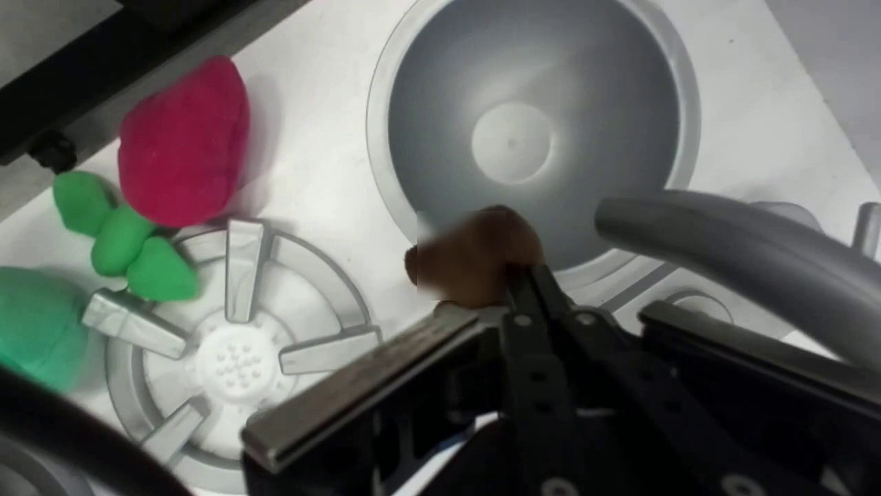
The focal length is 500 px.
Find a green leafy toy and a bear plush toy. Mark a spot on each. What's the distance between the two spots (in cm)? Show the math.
Green leafy toy: pixel (121, 235), depth ≈ 23.7 cm
Bear plush toy: pixel (475, 257), depth ≈ 16.6 cm
Difference in the image plane ≈ 16.1 cm
Depth difference = 23.7 - 16.6 = 7.1 cm
Straight-line distance = √(difference in the image plane² + depth difference²) = √(16.1² + 7.1²) = 17.6 cm
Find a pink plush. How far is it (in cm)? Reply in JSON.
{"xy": [183, 144], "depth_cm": 20.9}
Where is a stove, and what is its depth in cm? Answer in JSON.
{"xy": [237, 358], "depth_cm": 24.8}
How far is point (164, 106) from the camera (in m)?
0.210
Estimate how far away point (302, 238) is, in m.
0.252
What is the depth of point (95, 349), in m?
0.250
